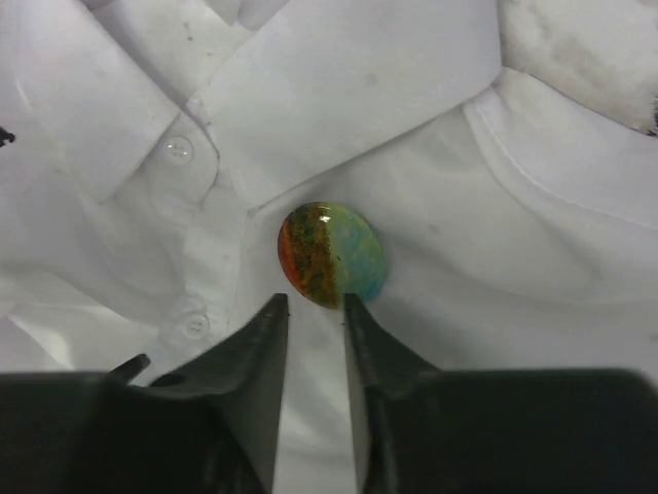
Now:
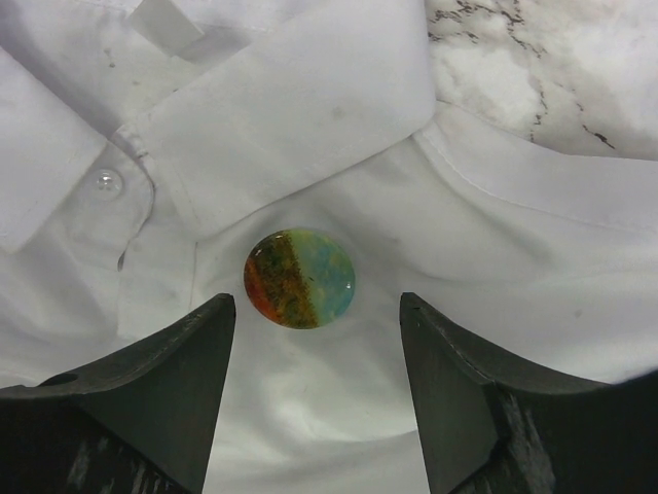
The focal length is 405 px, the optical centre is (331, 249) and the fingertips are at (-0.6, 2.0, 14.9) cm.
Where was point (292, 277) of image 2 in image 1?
[320, 252]
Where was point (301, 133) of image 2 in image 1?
[340, 102]
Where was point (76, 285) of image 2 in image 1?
[157, 240]
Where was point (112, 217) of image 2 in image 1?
[182, 182]
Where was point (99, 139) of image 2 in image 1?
[172, 108]
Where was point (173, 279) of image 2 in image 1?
[227, 244]
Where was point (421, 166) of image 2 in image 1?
[469, 145]
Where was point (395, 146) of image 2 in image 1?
[440, 120]
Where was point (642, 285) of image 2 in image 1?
out of view
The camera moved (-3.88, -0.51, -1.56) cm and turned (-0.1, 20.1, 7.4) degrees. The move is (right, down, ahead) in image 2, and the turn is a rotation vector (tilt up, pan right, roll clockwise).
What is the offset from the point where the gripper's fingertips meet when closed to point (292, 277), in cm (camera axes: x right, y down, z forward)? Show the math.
In image 1: (320, 252)
Lens distortion: small
With the camera's turn undone = (320, 252) rotated by (0.1, -20.1, -7.4) degrees = (171, 263)
Shift in x = 171 − 292 = -121 px
Pixels from centre = 171 − 331 = -160 px
Depth = (focal length × move right − pixels from centre × move ahead) / shift = (405 × (-3.88) − (-160) × (-1.56)) / (-121) = (-1571.4 − 249.6) / (-121) = -1821 / (-121) = 15.0 cm
Right of the camera = (x − centre x) × depth / focal length = (292 − 331) × 15.0 / 405 = -1.4 cm
Down from the camera = (y − centre y) × depth / focal length = (277 − 249) × 15.0 / 405 = 1.0 cm
Offset = (right, down, depth) − fingertips = (-1.4, 1.0, 15.0) − (-0.6, 2.0, 14.9) = (-0.8, -1.0, 0.1) cm
Is that point where the fingertips would close? maybe
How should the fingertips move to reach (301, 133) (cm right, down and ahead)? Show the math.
In image 1: (340, 102)
Lens distortion: small
With the camera's turn undone = (340, 102) rotated by (0.1, -20.1, -7.4) degrees = (172, 101)
Shift in x = 172 − 301 = -129 px
Pixels from centre = 172 − 331 = -159 px
Depth = (focal length × move right − pixels from centre × move ahead) / shift = (405 × (-3.88) − (-159) × (-1.56)) / (-129) = (-1571.4 − 248.04) / (-129) = -1819.44 / (-129) = 14.1 cm
Right of the camera = (x − centre x) × depth / focal length = (301 − 331) × 14.1 / 405 = -1.0 cm
Down from the camera = (y − centre y) × depth / focal length = (133 − 249) × 14.1 / 405 = -4.0 cm
Offset = (right, down, depth) − fingertips = (-1.0, -4.0, 14.1) − (-0.6, 2.0, 14.9) = (-0.4, -6.0, -0.8) cm
Is that point where the fingertips would close? no
